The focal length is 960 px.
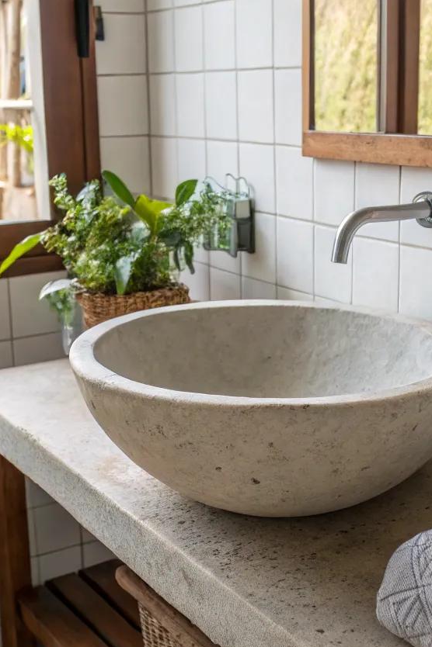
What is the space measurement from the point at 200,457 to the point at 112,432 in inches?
5.6

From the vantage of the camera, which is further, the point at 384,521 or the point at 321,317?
the point at 321,317

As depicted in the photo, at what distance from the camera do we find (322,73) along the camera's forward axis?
1.64 m

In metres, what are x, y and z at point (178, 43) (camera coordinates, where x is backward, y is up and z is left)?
(-2.05, 0.60, 0.08)

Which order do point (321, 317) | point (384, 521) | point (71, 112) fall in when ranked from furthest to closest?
1. point (71, 112)
2. point (321, 317)
3. point (384, 521)

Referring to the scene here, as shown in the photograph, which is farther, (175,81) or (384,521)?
(175,81)

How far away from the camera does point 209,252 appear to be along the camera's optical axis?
207cm

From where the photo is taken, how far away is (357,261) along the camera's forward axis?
163cm

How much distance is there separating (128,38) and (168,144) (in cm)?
25

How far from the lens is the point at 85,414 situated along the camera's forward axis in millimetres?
1615

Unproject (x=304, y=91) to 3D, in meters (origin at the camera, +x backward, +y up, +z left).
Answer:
(-1.68, 0.41, -0.16)

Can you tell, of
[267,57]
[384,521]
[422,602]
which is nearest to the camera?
[422,602]

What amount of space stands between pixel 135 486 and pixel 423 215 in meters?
0.56

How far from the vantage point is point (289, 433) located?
3.25 feet

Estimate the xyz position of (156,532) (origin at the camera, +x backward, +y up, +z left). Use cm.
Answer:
(-113, -25, 7)

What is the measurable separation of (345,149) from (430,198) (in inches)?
9.7

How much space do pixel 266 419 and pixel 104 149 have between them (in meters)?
1.31

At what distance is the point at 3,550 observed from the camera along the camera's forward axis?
2.00m

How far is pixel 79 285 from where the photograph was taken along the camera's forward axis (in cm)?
180

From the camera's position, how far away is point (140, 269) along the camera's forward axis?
5.84 feet

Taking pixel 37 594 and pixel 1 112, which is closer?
pixel 37 594

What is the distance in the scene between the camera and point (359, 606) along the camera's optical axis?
95 centimetres

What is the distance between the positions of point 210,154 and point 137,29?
382 mm
